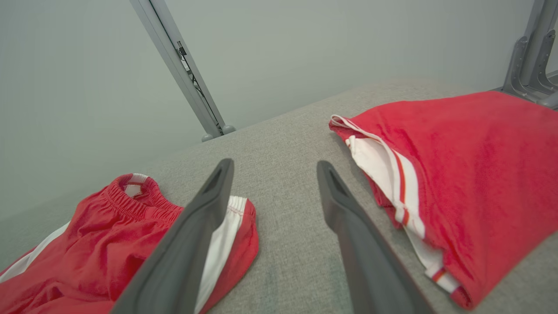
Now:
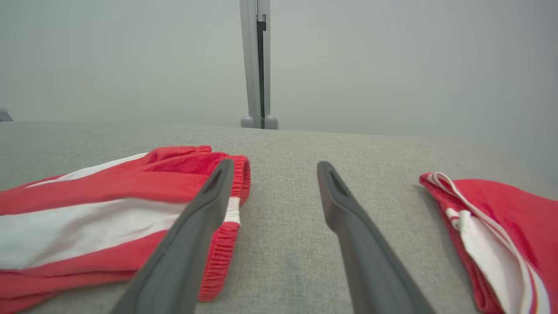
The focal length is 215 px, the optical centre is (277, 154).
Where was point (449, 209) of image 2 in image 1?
[346, 140]
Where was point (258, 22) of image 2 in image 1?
[176, 49]
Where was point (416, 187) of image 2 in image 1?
[331, 134]
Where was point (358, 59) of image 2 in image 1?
[277, 46]
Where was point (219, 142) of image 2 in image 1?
[169, 166]
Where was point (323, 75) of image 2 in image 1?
[255, 72]
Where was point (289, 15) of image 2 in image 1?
[201, 33]
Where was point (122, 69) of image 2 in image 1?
[76, 139]
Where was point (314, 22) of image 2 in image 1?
[224, 30]
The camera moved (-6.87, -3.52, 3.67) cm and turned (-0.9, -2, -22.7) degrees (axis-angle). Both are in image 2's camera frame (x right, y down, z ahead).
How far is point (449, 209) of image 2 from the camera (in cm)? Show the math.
Match in image 1: (346, 140)
Lens distortion: small
Corrected for the turn = (346, 140) rotated by (0.9, 2, 22.7) degrees = (355, 166)
Parallax in x = 355 - 449 = -94 px
Pixels from centre = 355 - 277 = 78 px
Depth = (focal length × move right - pixels from centre × move ahead) / parallax = (215 × (-6.87) - 78 × 3.67) / (-94) = (-1477.05 - 286.26) / (-94) = -1763.31 / (-94) = 18.8 cm
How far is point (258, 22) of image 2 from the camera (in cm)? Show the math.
Match in image 1: (176, 49)
Lens distortion: small
Corrected for the turn = (176, 49) rotated by (0.9, 2, 22.7) degrees = (232, 17)
Parallax in x = 232 - 258 = -26 px
Pixels from centre = 232 - 277 = -45 px
Depth = (focal length × move right - pixels from centre × move ahead) / parallax = (215 × (-6.87) - (-45) × 3.67) / (-26) = (-1477.05 - (-165.15)) / (-26) = -1311.9 / (-26) = 50.5 cm
